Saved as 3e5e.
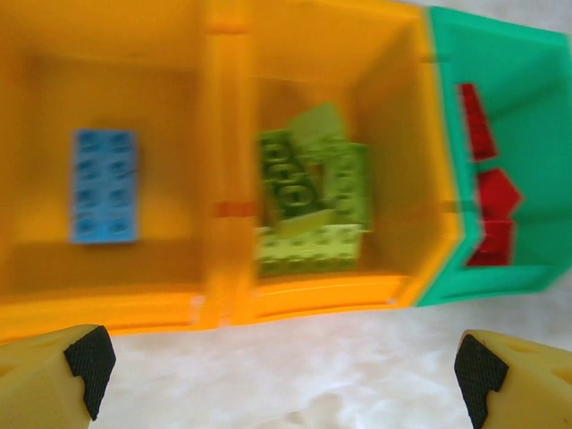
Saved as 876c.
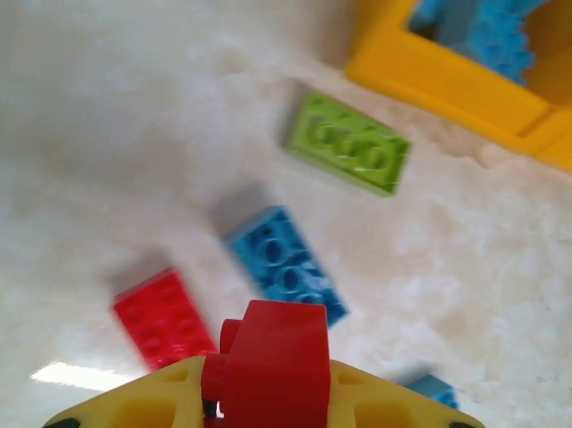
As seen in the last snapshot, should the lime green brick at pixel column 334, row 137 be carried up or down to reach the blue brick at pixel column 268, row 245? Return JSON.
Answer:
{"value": "down"}
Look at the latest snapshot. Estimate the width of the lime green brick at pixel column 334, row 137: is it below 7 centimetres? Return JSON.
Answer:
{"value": true}
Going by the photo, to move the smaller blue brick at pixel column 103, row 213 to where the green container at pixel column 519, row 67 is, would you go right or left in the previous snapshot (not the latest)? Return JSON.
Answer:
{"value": "right"}
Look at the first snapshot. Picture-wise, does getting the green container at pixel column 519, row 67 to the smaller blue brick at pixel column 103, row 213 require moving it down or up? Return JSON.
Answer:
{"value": "down"}
